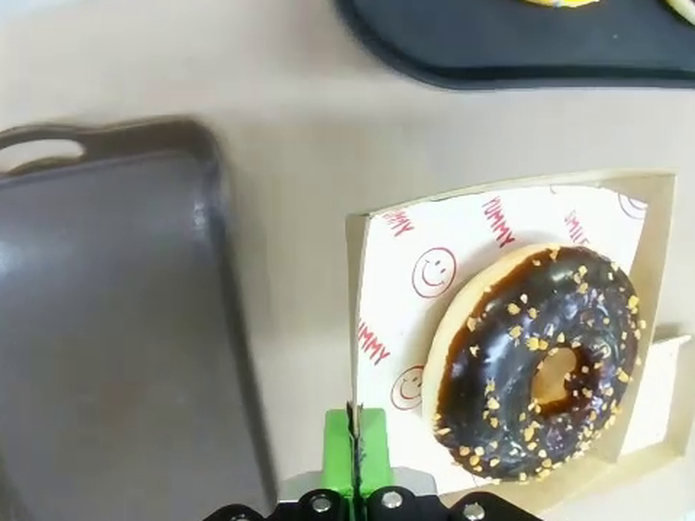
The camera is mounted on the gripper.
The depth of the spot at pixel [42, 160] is 331 millimeters.
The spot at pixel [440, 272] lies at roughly 146 millimeters from the camera.
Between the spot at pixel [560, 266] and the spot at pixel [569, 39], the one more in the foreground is the spot at pixel [560, 266].
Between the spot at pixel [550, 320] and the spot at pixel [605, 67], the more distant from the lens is the spot at pixel [605, 67].
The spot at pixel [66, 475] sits 387 millimeters from the camera.
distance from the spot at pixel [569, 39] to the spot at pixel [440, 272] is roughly 306 millimeters
